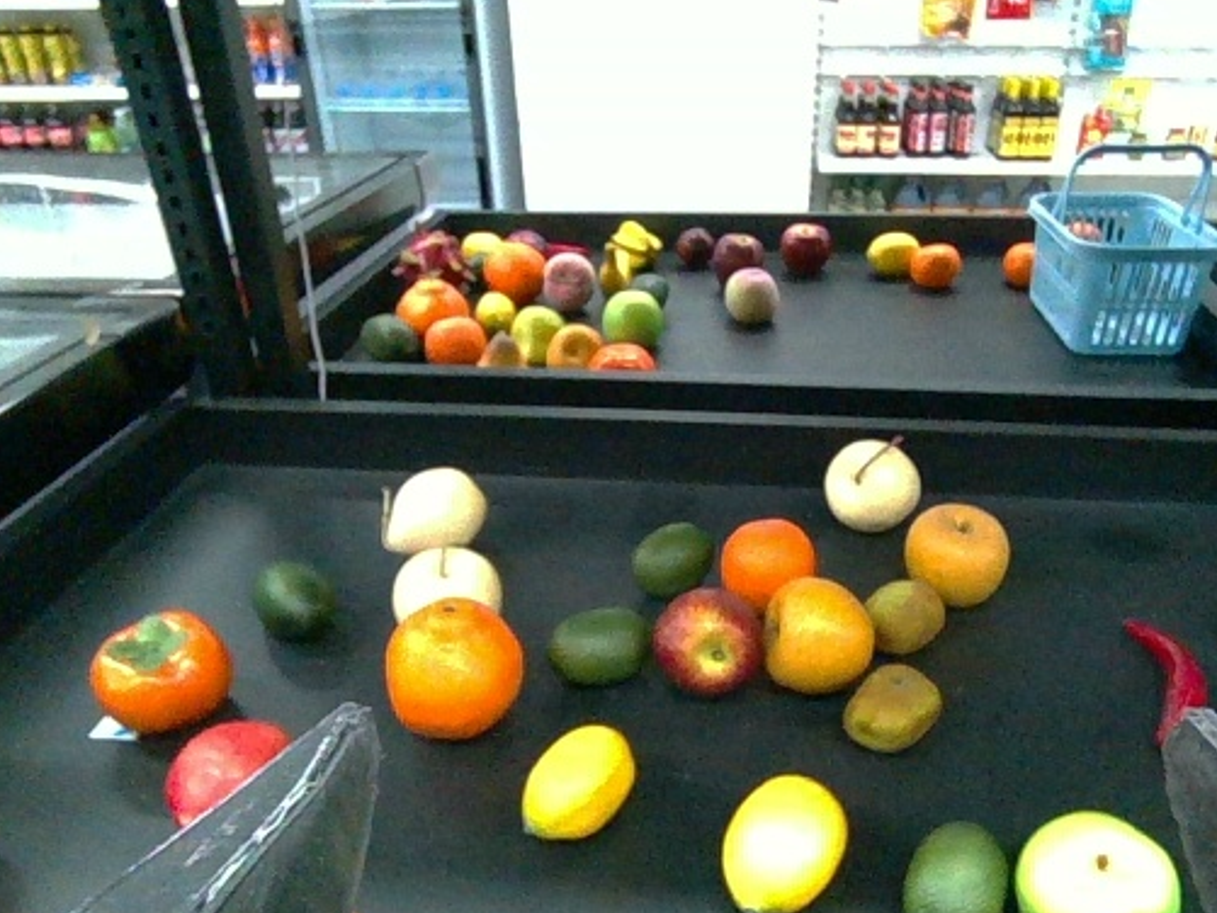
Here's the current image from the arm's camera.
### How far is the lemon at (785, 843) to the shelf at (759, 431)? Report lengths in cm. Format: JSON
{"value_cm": 51.5}

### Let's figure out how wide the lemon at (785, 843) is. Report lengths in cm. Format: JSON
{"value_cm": 8.5}

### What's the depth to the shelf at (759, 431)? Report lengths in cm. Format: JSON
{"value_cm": 97.5}

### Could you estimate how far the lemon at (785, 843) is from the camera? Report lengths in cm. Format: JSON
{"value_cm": 53.9}

